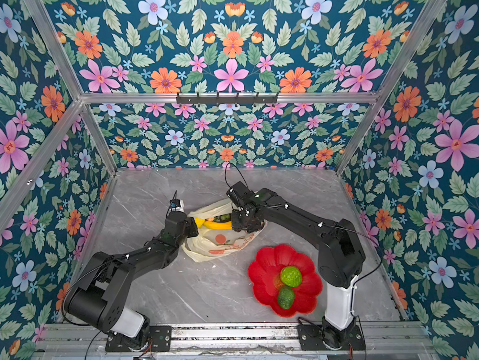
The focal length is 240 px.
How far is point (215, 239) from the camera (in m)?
0.97
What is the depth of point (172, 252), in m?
0.69
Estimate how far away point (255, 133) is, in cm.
110.9
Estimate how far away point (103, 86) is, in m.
0.93
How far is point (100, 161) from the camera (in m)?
1.17
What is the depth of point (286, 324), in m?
0.78
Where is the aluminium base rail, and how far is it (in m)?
(267, 341), 0.753 m
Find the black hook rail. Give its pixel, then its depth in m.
(258, 99), 0.935 m
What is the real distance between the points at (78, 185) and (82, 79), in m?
0.41
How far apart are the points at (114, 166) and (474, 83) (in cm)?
137.3
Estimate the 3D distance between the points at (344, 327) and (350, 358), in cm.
18.8
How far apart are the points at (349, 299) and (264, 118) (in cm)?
76.0
